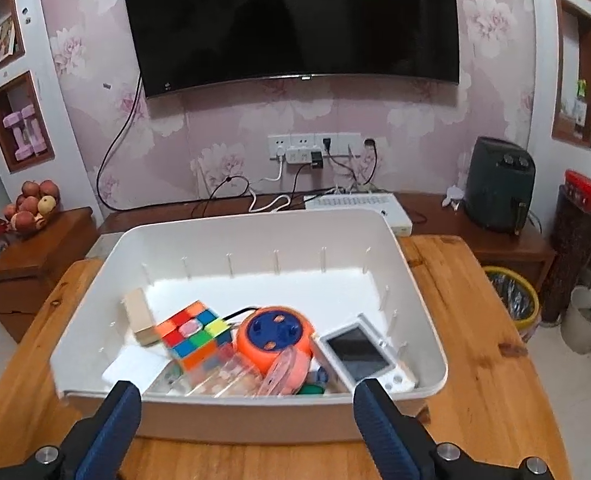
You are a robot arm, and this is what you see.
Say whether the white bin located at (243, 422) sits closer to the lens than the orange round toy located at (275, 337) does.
Yes.

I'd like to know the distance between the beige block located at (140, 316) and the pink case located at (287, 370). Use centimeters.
Close to 18.0cm.

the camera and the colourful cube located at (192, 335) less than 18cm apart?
No.

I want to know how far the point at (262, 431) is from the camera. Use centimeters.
21.8cm, roughly.

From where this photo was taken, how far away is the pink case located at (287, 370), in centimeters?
It's roughly 23.4cm from the lens.

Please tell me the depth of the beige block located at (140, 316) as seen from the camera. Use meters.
It's 0.320m away.

